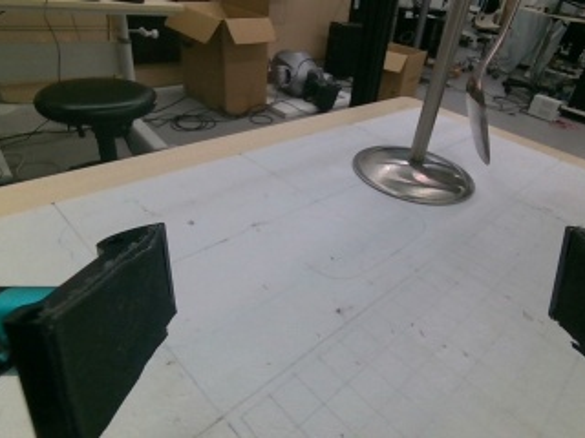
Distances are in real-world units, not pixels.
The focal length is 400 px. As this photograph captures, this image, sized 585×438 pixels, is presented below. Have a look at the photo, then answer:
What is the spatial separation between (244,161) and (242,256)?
17.2 centimetres

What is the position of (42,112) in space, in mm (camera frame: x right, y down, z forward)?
(-670, -289, 1116)

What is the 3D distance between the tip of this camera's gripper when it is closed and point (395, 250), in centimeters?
24.7

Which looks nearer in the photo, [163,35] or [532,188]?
[532,188]

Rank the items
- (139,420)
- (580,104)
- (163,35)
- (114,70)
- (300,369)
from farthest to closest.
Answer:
(580,104)
(163,35)
(114,70)
(300,369)
(139,420)

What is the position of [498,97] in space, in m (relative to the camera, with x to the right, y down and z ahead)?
(1.883, -1.113, 3.486)

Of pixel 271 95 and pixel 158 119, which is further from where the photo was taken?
pixel 271 95

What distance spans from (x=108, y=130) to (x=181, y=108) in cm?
124.9

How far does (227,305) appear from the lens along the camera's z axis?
0.279 meters

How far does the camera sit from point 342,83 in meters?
2.962

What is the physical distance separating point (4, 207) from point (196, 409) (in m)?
0.279

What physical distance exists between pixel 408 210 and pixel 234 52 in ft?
6.629

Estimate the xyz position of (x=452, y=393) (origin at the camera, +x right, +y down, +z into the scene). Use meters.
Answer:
(0.097, 0.106, 0.232)

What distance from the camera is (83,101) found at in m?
1.133

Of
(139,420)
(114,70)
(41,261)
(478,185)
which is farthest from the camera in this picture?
(114,70)

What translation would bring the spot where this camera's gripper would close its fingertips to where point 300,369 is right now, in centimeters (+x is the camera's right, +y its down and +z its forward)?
(-1.3, 8.4, 12.8)

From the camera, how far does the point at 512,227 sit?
39.8 centimetres

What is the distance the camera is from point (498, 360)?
0.834 ft

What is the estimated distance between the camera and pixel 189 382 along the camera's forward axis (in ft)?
0.749

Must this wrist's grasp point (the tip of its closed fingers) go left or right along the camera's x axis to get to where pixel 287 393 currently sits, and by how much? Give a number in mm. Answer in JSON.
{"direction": "left", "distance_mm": 20}

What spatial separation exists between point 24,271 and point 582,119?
4.019 m

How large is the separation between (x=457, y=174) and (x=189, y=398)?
1.313 feet

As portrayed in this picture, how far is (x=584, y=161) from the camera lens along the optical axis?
612 mm

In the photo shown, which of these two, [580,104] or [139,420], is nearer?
[139,420]

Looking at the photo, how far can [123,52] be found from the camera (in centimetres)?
178.1

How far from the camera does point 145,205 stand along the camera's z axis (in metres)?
0.374

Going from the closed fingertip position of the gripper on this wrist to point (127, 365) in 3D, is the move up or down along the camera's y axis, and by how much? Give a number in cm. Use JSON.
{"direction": "down", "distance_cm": 1.8}
